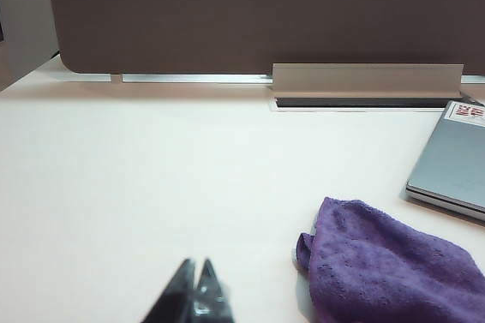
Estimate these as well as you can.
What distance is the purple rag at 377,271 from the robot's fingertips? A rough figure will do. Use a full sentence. The gap from the gripper tips to the purple rag at 377,271 is around 25 centimetres.
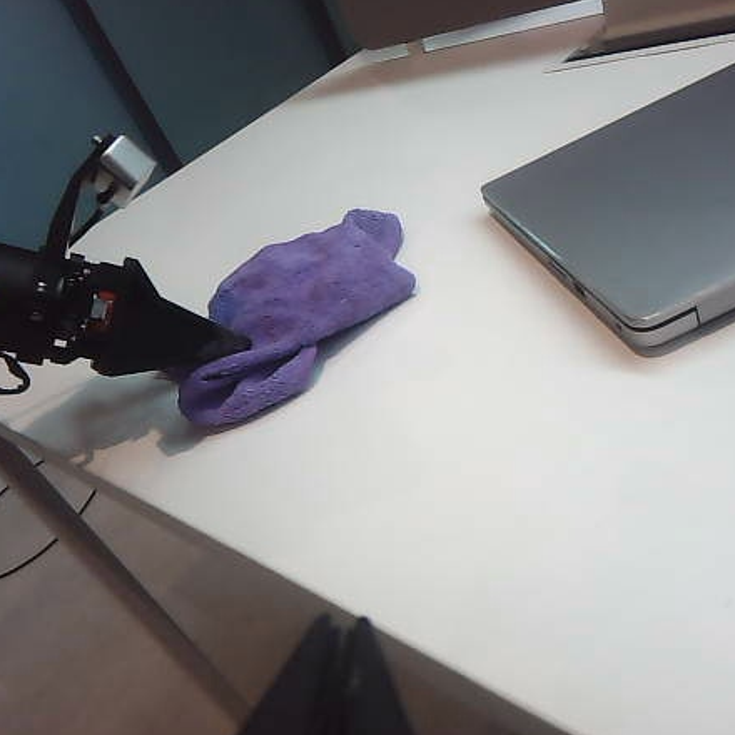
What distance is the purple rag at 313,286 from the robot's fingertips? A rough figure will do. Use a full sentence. The gap from the gripper tips to the purple rag at 313,286 is around 39 centimetres.
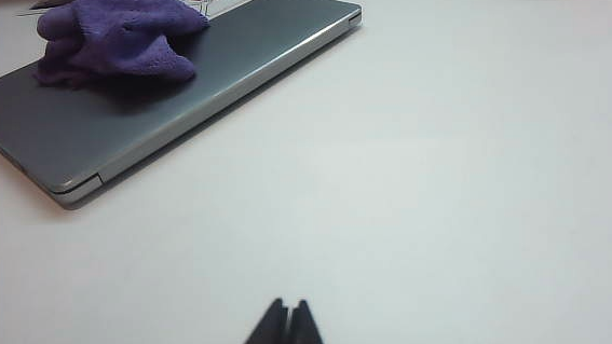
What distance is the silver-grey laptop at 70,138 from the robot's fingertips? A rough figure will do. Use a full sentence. The gap from the gripper tips to the silver-grey laptop at 70,138 is around 32 centimetres.
